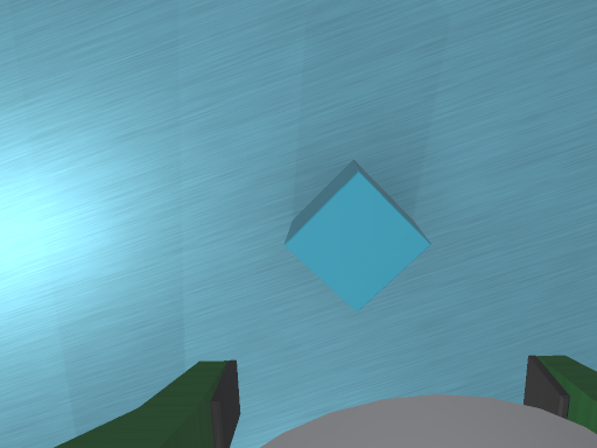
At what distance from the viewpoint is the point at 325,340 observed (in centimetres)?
24.0

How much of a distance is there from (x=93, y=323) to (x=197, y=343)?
5.4cm

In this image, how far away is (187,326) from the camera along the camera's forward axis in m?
0.24

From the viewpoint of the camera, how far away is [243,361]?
0.25 m

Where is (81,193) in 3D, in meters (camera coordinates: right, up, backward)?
(-0.104, 0.015, -0.229)

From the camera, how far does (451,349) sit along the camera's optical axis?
0.24 meters

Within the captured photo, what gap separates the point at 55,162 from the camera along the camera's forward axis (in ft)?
0.74

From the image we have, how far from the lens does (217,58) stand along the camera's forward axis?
8.24 inches

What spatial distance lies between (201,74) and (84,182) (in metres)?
0.08

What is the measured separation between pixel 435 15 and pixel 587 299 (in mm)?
164

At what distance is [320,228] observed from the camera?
0.594 ft

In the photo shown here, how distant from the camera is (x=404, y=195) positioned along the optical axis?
218 mm

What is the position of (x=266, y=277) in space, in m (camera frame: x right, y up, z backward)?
(-0.016, -0.027, -0.234)

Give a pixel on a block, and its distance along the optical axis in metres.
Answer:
[355,237], 0.181 metres
